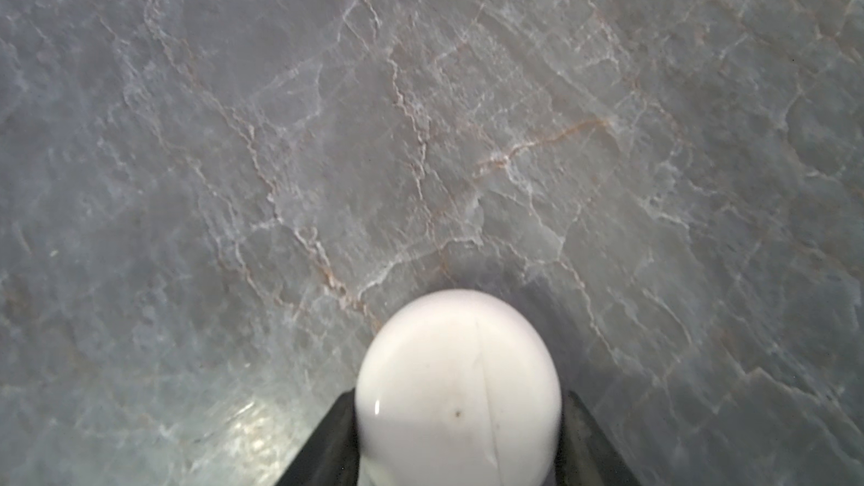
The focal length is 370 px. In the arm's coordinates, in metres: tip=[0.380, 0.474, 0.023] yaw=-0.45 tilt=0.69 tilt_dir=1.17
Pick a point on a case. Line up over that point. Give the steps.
Case: pixel (456, 410)
Going straight down, the gripper lands at: (449, 413)
Offset right in the image ~ 0.003 m
Offset up in the image ~ 0.004 m
Image right, in the arm's axes = (cos(yaw), sin(yaw)) = (cos(-0.45), sin(-0.45)) = (0.900, -0.435)
Image up, in the arm's axes = (-sin(yaw), cos(yaw)) = (0.435, 0.900)
Move = offset right * image right + offset up * image up = 0.003 * (0.900, -0.435) + 0.004 * (0.435, 0.900) = (0.004, 0.002) m
New position = tip + move = (0.380, 0.474) + (0.004, 0.002) = (0.384, 0.476) m
Length of the move = sqrt(0.004**2 + 0.002**2) = 0.004 m
Lined up to begin with (within 0.02 m)? 0.004 < 0.02, so yes
